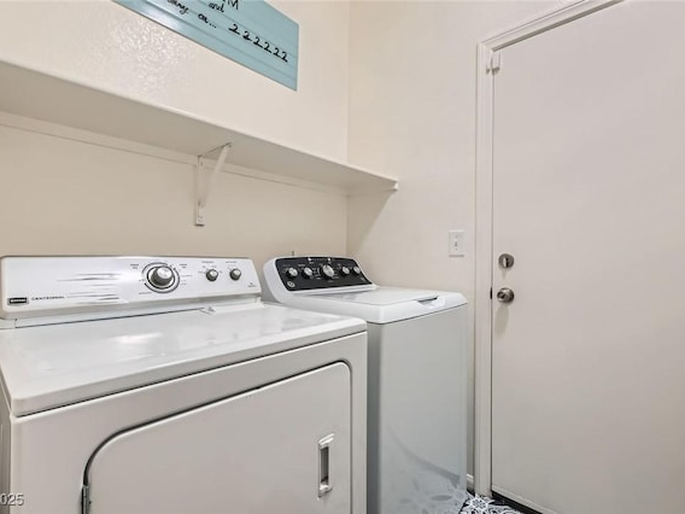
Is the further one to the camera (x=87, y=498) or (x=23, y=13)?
(x=23, y=13)

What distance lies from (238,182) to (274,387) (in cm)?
118

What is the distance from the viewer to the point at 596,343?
1.39m

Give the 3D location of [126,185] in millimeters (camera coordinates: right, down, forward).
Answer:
(-819, -271, 1341)

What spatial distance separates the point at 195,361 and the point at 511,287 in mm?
1400

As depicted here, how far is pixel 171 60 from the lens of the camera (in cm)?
146

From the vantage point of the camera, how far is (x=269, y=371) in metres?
0.76

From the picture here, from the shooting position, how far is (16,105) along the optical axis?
1.05 metres

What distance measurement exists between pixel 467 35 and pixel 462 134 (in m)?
0.49

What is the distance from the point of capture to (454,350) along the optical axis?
147 centimetres

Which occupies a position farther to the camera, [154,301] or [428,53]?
[428,53]

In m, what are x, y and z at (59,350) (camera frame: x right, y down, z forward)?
(-0.54, 0.18, 0.68)

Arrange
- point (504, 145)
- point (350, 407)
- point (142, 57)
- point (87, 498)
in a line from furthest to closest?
point (504, 145) → point (142, 57) → point (350, 407) → point (87, 498)

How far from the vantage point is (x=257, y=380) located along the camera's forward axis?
0.74 meters

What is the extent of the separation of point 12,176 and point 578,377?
2.13 meters

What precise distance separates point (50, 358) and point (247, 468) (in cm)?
42

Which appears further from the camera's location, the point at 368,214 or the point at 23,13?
the point at 368,214

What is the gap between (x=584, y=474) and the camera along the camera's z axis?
141 centimetres

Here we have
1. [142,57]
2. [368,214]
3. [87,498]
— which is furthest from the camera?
[368,214]

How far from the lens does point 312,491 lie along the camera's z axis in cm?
85

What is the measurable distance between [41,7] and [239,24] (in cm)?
78

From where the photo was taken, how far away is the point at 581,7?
1.42 meters

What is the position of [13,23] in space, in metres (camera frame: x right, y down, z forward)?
(-1.02, -0.73, 1.10)
